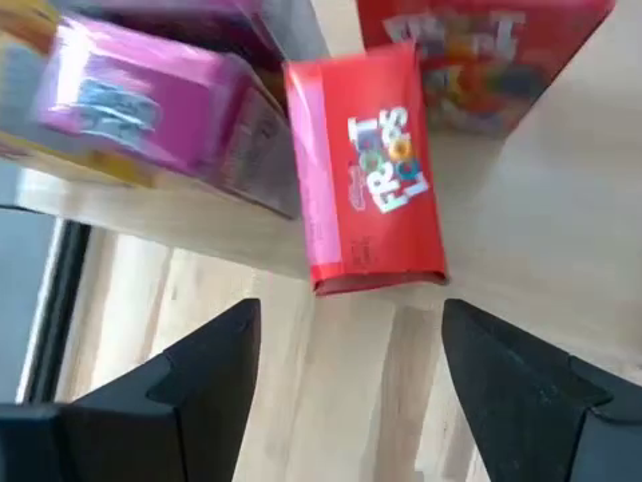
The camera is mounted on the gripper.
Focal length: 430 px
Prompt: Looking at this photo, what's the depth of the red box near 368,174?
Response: approx. 4.7 in

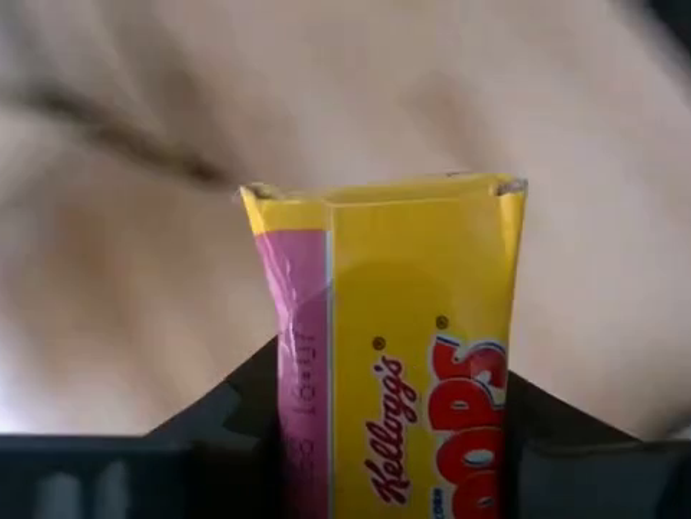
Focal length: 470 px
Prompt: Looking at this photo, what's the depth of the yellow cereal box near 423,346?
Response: approx. 2.5 in

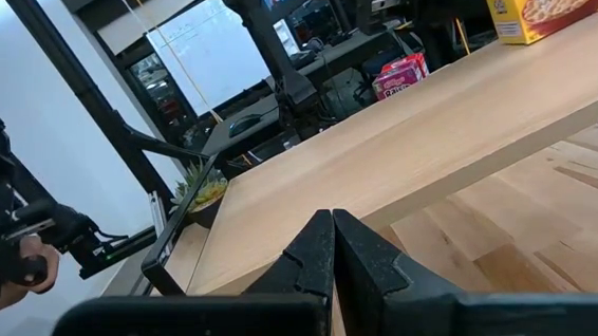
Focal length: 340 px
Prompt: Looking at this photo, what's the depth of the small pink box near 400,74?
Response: approx. 22.2 in

